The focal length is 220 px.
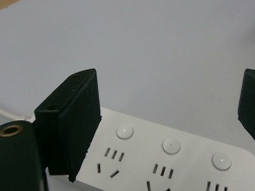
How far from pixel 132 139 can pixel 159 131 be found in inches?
0.94

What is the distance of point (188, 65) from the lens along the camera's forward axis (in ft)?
0.897

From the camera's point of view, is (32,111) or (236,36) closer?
(32,111)

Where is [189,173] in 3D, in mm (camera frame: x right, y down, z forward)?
(49, 61, 168)

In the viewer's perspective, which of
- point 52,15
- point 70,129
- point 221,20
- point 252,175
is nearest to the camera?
point 70,129

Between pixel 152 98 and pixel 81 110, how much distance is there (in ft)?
0.551

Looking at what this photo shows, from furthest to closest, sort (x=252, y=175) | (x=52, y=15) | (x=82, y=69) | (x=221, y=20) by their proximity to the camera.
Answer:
(x=52, y=15)
(x=221, y=20)
(x=82, y=69)
(x=252, y=175)

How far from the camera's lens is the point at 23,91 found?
0.917 feet

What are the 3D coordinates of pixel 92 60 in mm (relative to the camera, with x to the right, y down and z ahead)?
(-45, -47, 299)

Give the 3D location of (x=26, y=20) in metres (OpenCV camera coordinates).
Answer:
(-0.157, -0.119, 0.366)

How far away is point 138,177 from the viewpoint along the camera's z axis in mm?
172

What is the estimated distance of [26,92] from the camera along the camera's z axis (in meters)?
0.277

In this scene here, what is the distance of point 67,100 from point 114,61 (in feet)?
0.705

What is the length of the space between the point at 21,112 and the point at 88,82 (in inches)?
7.61

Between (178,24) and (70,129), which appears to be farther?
(178,24)

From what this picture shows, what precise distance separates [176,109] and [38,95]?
0.530ft

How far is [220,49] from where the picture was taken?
28.4 centimetres

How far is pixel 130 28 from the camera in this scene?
32.9cm

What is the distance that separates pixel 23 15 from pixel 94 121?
34.3 centimetres

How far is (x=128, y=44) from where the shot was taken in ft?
1.011

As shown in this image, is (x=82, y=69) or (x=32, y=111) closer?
(x=32, y=111)

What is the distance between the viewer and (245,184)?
15.7cm

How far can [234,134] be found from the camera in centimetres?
21.2
